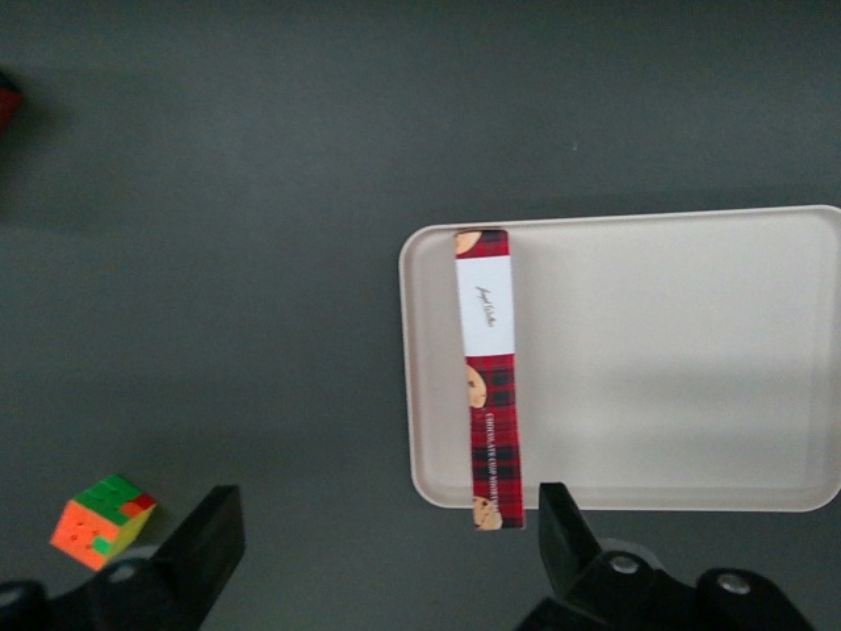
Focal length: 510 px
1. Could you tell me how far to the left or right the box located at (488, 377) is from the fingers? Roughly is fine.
6 cm right
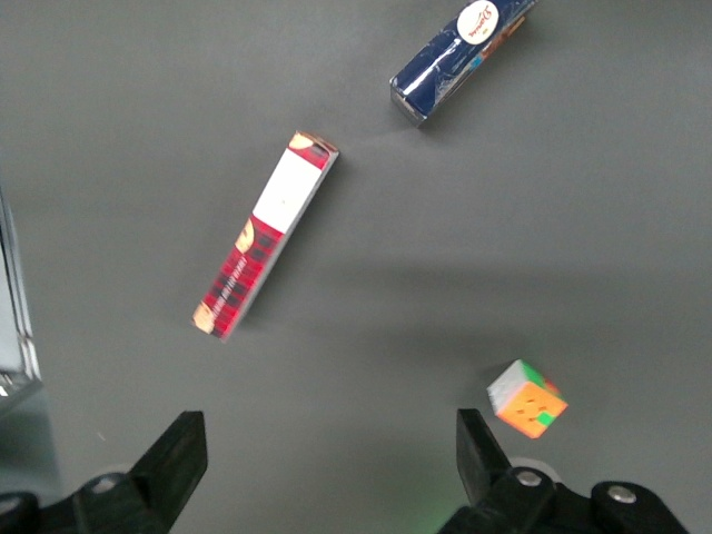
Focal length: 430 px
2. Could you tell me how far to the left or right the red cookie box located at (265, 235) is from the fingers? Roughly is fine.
8 cm left
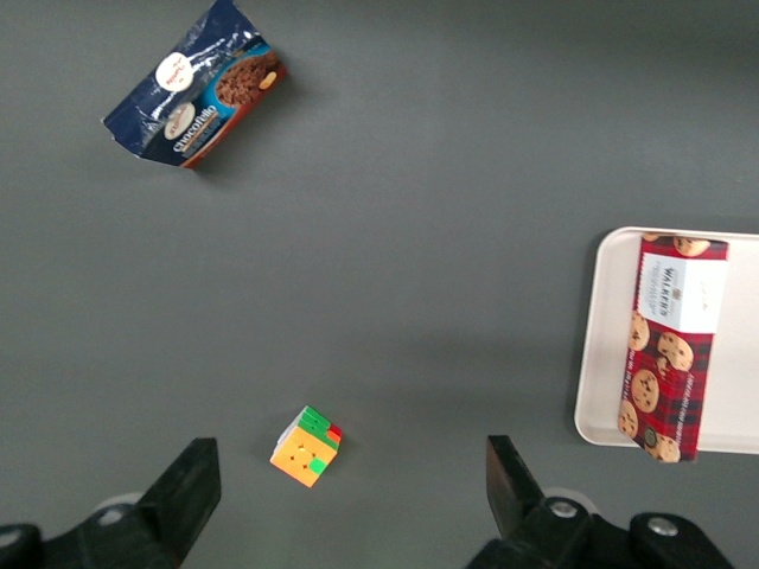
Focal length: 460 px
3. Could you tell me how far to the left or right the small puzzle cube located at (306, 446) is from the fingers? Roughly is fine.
7 cm left
